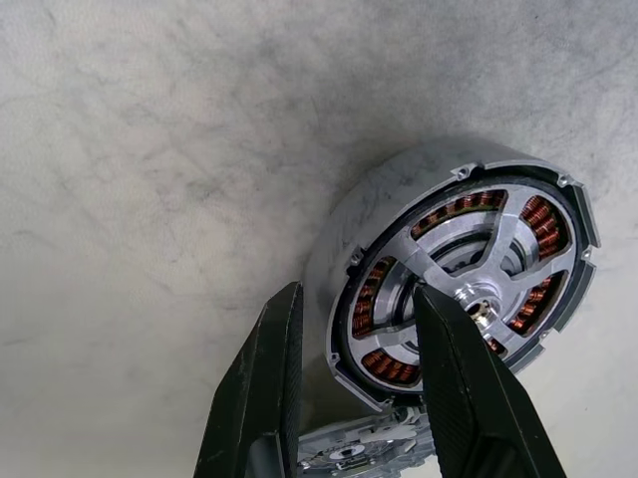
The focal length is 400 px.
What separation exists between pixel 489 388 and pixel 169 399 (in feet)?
0.378

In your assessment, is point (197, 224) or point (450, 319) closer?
point (450, 319)

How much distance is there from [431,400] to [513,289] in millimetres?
46

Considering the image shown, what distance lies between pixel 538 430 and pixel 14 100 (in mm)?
122

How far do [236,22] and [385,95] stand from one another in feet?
0.143

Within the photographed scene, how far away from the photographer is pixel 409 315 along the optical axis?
109mm

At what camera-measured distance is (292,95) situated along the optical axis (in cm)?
10.1

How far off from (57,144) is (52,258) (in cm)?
3.2

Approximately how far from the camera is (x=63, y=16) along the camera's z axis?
83 mm

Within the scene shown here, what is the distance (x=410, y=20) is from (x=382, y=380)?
101 mm

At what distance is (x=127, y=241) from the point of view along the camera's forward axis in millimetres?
109

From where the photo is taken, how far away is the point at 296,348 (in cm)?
8.1

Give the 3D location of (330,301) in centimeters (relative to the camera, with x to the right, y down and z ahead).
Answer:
(0.4, 1.6, 10.0)

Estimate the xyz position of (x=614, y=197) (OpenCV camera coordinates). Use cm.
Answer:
(12.0, -1.6, 15.4)

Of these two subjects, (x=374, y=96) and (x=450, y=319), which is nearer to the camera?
(x=450, y=319)

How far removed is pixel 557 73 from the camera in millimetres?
123

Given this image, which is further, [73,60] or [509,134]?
[509,134]

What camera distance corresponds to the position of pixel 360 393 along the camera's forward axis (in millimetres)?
117

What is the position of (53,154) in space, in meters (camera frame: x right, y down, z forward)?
(-0.063, -0.020, 0.094)

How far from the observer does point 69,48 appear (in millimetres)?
85

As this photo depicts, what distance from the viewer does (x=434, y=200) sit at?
0.093m
